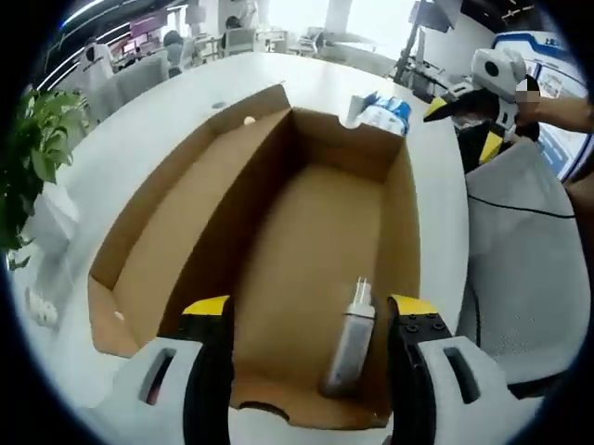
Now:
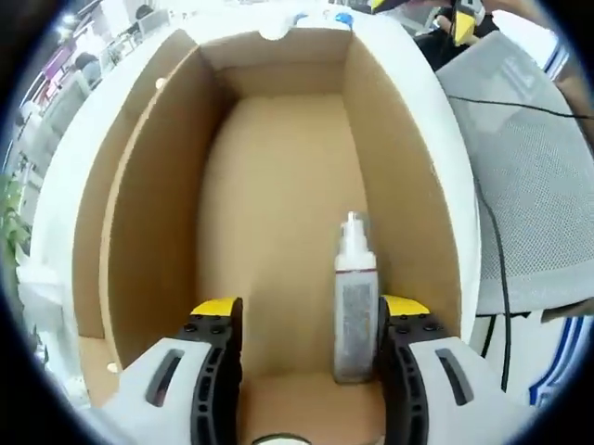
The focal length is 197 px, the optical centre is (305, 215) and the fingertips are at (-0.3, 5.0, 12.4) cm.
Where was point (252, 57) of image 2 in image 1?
[327, 134]
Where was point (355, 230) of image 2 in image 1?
[364, 289]
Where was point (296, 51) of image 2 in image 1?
[360, 142]
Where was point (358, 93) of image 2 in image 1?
[393, 191]
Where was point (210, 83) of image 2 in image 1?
[290, 142]
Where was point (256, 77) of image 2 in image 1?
[325, 150]
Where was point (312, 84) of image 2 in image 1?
[364, 171]
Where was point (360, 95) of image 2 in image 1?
[394, 193]
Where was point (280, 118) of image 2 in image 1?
[335, 190]
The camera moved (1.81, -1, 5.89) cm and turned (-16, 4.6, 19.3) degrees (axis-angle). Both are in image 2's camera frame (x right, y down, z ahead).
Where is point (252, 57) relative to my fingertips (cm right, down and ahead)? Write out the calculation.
Match in image 1: (327, 134)
Lens distortion: too large to triangulate
Depth by eye ≈ 14.3 cm
Right of the camera ≈ -5.2 cm
Down from the camera ≈ -15.7 cm
Offset = (right, down, depth) − fingertips = (-5.2, -15.7, 14.3) − (-0.3, 5.0, 12.4) = (-4.9, -20.7, 1.9) cm
Between the fingers? no
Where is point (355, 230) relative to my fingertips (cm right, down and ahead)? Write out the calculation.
Match in image 1: (364, 289)
Lens distortion: too large to triangulate
Depth by eye ≈ 13.2 cm
Right of the camera = (x − centre x) × depth ÷ focal length = (355 − 305) × 13.2 ÷ 197 = 3.4 cm
Down from the camera = (y − centre y) × depth ÷ focal length = (230 − 215) × 13.2 ÷ 197 = 1.0 cm
Offset = (right, down, depth) − fingertips = (3.4, 1.0, 13.2) − (-0.3, 5.0, 12.4) = (3.7, -4.0, 0.8) cm
Between the fingers? no
